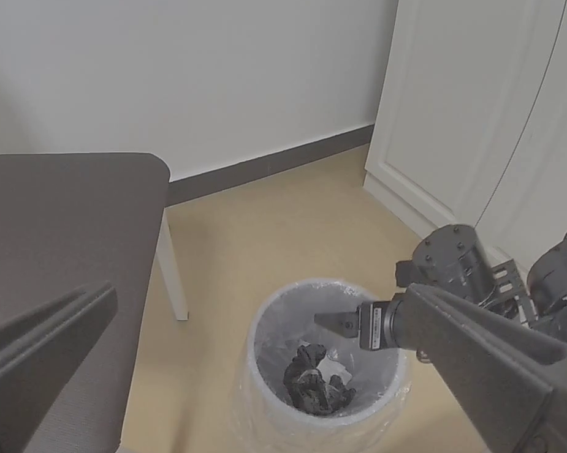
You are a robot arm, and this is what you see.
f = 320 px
Point (415,159) is it farther from camera than point (461,55)?
(a) No
(b) Yes
b

Which has the larger depth value, point (195,10) or point (231,240)?
(a) point (231,240)
(b) point (195,10)
a

which one closer to camera, point (210,247) or point (124,116)?
(a) point (210,247)
(b) point (124,116)
b

Please determine how far apart point (461,55) and point (231,240) are.
(a) 115.7 centimeters
(b) 178.5 centimeters
(c) 75.1 centimeters
(d) 275.1 centimeters
c

What's the camera's distance to point (186,225)?
(a) 91.7 centimeters
(b) 130.5 centimeters
a

How much distance lies between point (124,116) and point (210,247), point to point?
(a) 41.7 centimeters
(b) 180.6 centimeters
(c) 110.8 centimeters
(d) 68.0 centimeters
a

